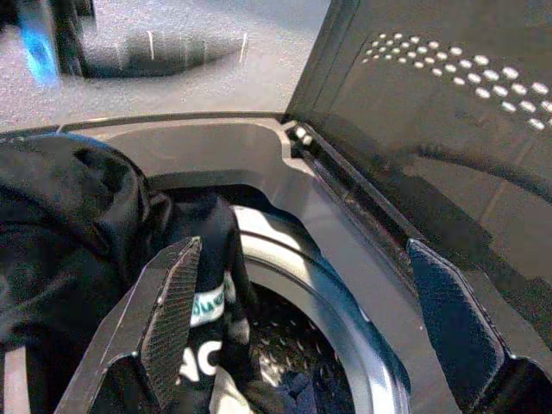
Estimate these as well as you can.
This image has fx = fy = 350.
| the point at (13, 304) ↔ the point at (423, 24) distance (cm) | 36.2 |
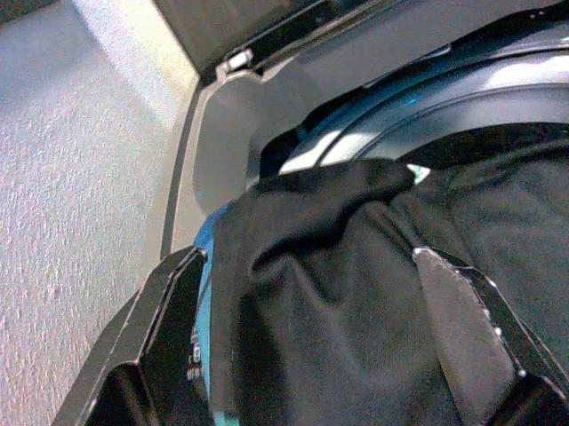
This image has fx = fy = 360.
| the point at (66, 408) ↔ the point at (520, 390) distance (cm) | 8.1 |
